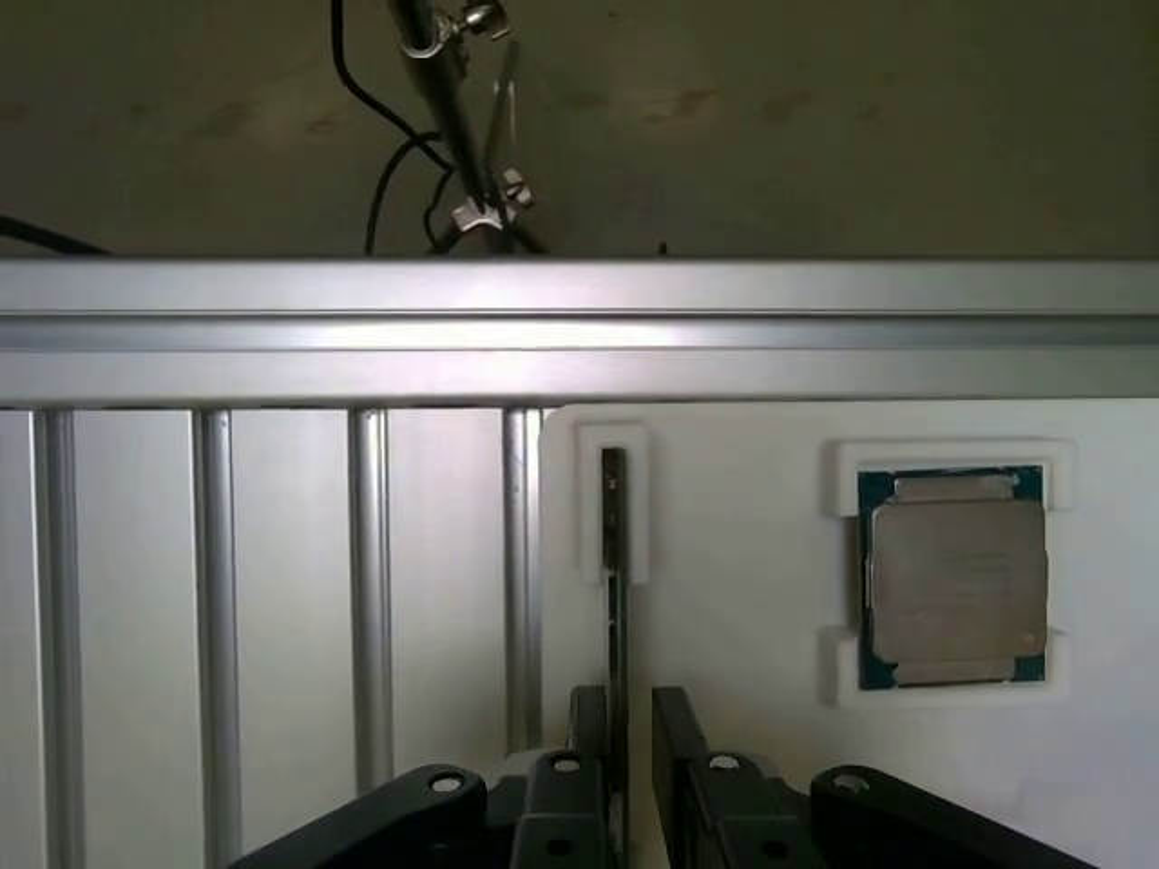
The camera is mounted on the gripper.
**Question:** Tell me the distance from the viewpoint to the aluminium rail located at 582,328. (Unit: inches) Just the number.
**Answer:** 7.3

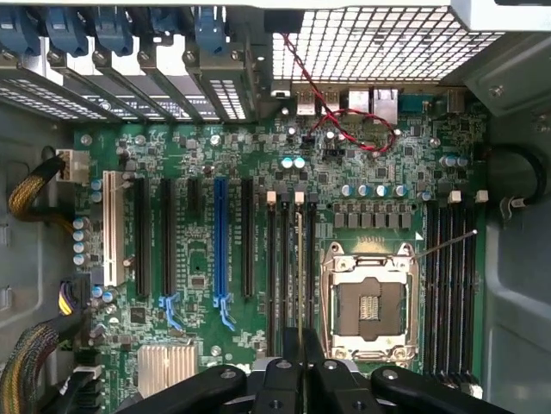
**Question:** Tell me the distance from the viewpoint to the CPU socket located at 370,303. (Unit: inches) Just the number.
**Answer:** 10.5

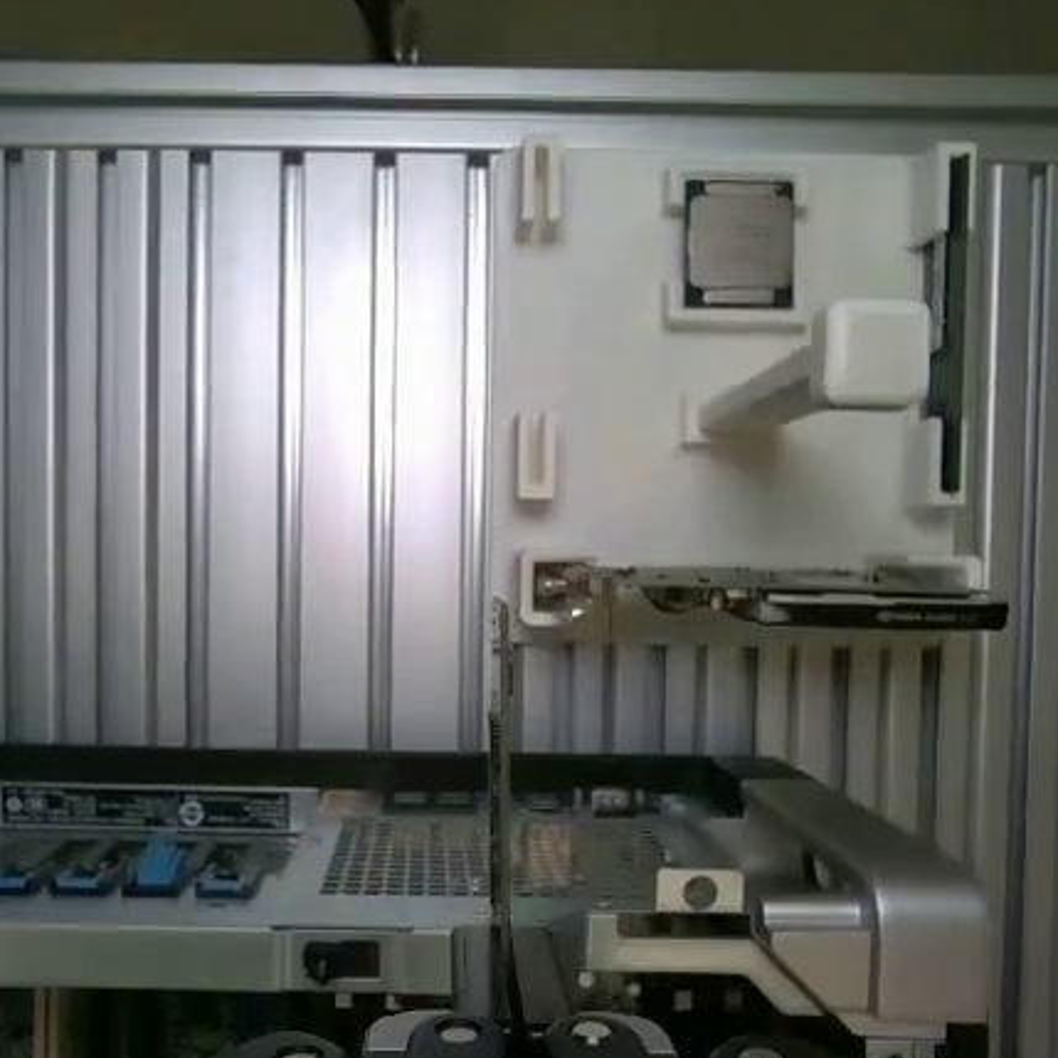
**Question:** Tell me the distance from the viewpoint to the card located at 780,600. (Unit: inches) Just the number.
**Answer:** 13.3

